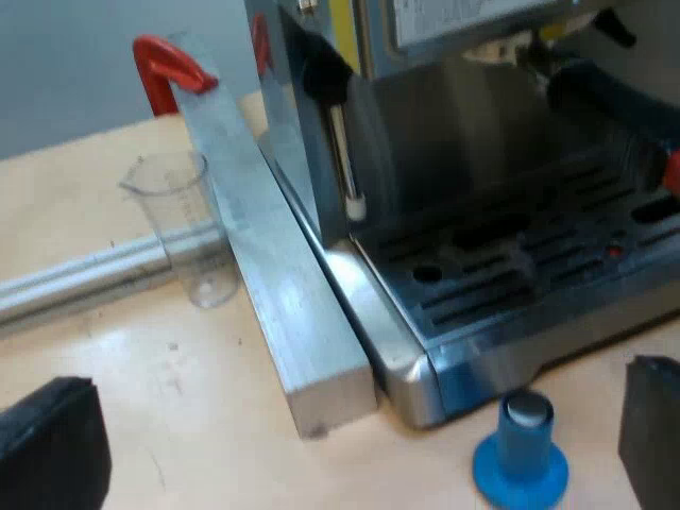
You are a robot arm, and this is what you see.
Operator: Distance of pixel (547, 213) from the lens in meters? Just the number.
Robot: 0.437
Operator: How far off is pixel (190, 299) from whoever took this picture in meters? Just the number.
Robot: 0.494
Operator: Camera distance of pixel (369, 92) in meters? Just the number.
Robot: 0.377
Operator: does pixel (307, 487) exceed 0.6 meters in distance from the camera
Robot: no
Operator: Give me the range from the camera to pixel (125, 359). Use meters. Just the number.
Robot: 0.465
